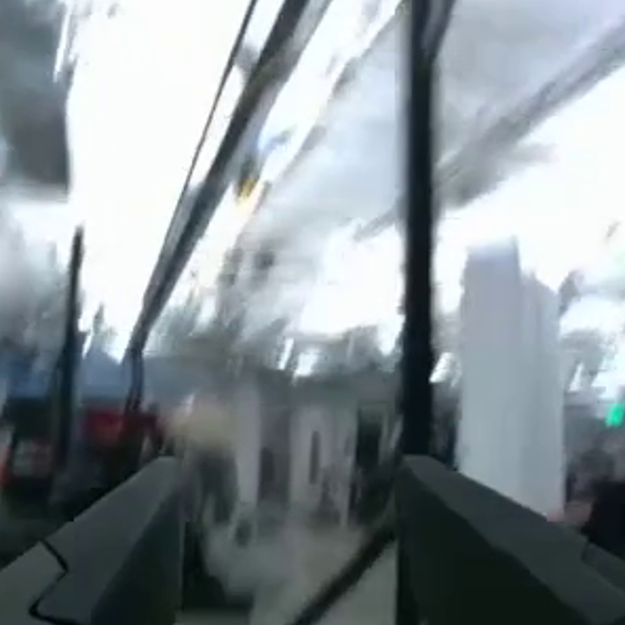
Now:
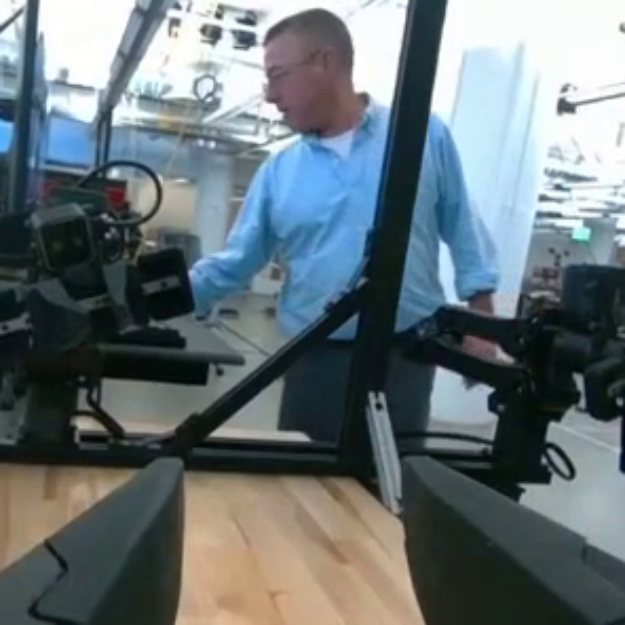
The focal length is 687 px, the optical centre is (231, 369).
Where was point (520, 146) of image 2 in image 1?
[532, 345]
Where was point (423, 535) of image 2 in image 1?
on the gripper
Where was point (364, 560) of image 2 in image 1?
out of view
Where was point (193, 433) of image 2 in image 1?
out of view
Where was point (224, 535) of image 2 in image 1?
out of view
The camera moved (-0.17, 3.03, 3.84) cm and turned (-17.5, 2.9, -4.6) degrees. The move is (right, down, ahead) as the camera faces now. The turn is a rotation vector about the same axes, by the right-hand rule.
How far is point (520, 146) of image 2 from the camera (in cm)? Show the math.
Match in image 1: (532, 345)
Lens distortion: small
Corrected for the turn = (532, 345) rotated by (17.5, -2.9, 4.6) degrees = (516, 153)
Parallax in y = 153 − 146 = 7 px, too small to triangulate
Depth by eye ≈ 322.2 cm
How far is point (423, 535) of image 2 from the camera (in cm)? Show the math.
Match in image 1: it moves with the camera, so can't triangulate
Depth by eye ≈ 9.4 cm
